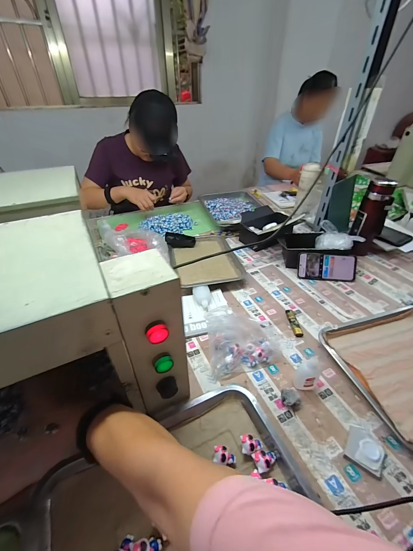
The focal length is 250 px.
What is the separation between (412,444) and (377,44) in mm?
774

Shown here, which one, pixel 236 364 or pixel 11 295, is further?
pixel 236 364

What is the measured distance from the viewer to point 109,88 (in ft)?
5.416

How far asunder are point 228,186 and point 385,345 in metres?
2.213

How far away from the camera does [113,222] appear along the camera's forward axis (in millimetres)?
1039

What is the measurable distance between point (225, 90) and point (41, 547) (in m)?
2.619

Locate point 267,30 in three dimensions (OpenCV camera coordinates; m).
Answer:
(0.410, -1.656, 1.663)

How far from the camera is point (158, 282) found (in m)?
0.284

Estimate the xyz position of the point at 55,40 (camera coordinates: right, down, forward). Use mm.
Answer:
(-879, -1367, 1431)

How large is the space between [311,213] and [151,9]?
1.677 meters

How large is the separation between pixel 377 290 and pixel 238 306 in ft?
1.282

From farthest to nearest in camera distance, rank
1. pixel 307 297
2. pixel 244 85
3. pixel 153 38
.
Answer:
pixel 244 85
pixel 153 38
pixel 307 297

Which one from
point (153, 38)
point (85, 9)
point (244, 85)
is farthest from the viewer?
point (244, 85)

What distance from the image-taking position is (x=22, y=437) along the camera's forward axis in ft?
1.279

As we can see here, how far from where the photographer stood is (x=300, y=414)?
43.5 cm

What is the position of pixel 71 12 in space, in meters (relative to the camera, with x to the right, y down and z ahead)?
(-0.766, -1.496, 1.399)

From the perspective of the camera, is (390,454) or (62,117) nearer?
(390,454)

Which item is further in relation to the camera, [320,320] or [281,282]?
[281,282]

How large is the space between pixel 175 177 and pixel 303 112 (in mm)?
815

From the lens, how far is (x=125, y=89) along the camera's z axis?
1.678m

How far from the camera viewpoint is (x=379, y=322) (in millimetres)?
585

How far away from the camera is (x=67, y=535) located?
0.313 m

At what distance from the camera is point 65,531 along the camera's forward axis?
315 mm
